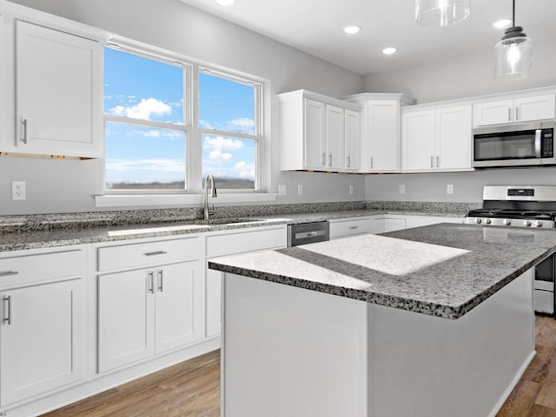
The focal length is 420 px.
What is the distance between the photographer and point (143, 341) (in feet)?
8.21

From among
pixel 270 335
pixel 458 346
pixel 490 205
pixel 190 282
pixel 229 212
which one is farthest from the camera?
pixel 490 205

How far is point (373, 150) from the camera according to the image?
4.93 m

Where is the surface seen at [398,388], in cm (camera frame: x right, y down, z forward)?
(36, 54, 125)

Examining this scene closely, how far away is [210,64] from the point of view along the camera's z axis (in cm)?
367

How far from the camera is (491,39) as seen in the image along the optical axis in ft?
14.0

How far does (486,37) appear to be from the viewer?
422 centimetres

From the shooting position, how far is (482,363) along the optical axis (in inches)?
73.8

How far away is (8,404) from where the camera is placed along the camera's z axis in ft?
6.43

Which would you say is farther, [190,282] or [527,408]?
[190,282]

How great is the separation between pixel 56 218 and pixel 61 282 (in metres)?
0.69

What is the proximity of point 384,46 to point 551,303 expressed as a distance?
2.99 metres

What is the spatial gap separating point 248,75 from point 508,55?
2.45 meters

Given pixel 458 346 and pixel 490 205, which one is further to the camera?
pixel 490 205

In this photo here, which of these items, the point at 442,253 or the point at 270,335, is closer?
the point at 270,335

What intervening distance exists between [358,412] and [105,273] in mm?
1666

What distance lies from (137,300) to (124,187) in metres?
1.05

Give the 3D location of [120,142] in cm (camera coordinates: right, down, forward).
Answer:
(-119, -50, 315)

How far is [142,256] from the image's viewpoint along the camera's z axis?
2.49 meters

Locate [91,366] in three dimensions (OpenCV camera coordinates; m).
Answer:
(-1.02, 0.86, 2.27)

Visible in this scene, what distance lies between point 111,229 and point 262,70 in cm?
229

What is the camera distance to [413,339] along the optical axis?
1332 mm

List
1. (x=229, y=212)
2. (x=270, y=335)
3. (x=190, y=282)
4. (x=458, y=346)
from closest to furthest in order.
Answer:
1. (x=270, y=335)
2. (x=458, y=346)
3. (x=190, y=282)
4. (x=229, y=212)
